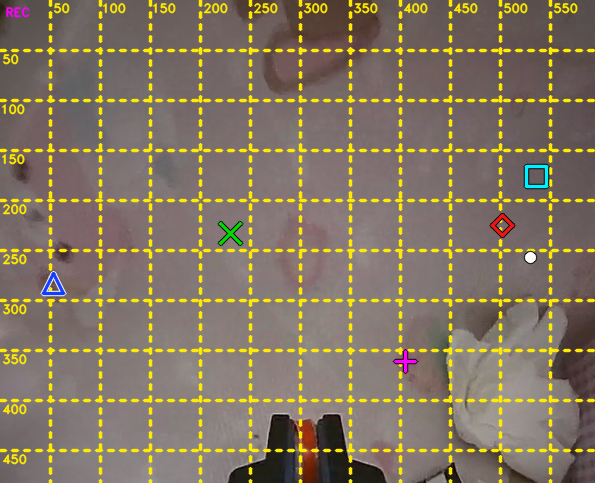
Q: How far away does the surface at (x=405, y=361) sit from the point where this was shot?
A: About 161 millimetres from the camera.
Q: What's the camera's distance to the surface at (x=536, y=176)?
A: The camera is 126 millimetres from the surface at (x=536, y=176).
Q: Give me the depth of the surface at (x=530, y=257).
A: 144 millimetres, roughly.
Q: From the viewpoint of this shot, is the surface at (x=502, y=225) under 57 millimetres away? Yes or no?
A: no
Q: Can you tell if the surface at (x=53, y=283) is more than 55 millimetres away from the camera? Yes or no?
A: yes
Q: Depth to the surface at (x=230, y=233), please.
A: 141 millimetres from the camera.
